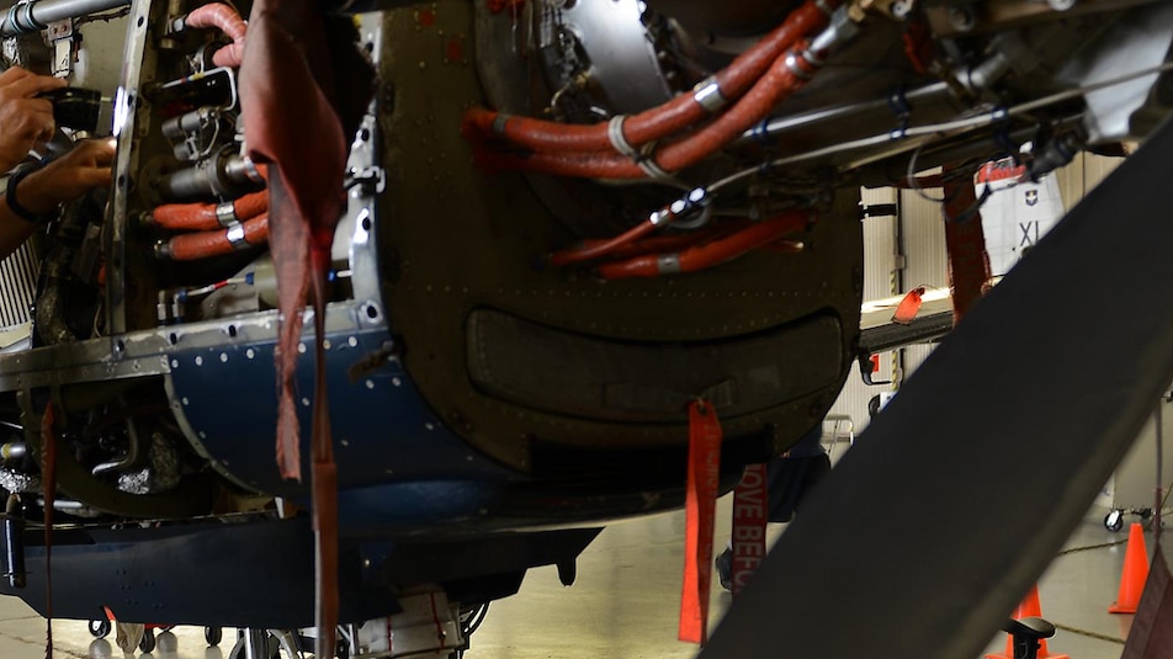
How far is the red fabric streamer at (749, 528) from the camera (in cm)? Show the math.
Edges: (746, 467), (743, 588)
Physical size ≈ 22.1 cm
Apparent size = sqrt((746 - 743)^2 + (588 - 467)^2) = 121 px
Focal length ≈ 1560 px
Depth = focal length * physical size / apparent size = 1560 * 22.1 / 121 = 284.9 cm
